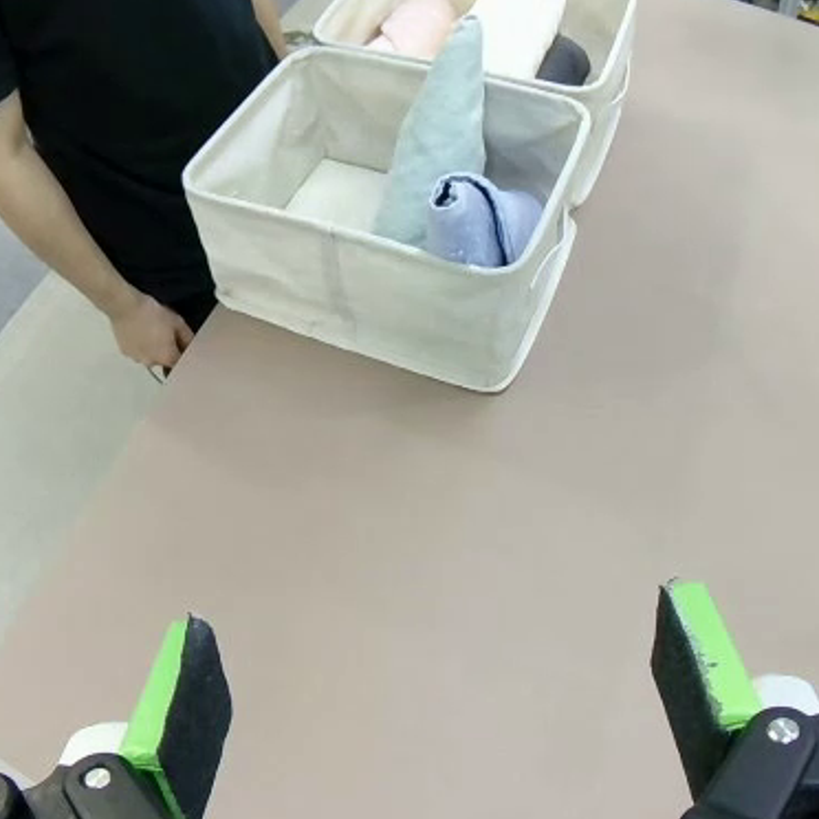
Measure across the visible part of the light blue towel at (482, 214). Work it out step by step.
Physical span ≈ 5.9 cm
Opposite edges: (464, 264), (493, 185)
Span in pixels = sqrt((493 - 464)^2 + (264 - 185)^2) = 84 px
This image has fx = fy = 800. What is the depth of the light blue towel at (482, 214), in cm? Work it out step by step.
Distance = focal length * physical span / span in pixels = 800 * 5.9 / 84 = 56.2 cm
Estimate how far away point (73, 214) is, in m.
0.801
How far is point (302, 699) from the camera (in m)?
0.515
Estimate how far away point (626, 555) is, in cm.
55.1
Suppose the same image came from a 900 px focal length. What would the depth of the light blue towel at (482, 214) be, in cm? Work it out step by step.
Distance = focal length * physical span / span in pixels = 900 * 5.9 / 84 = 63.2 cm
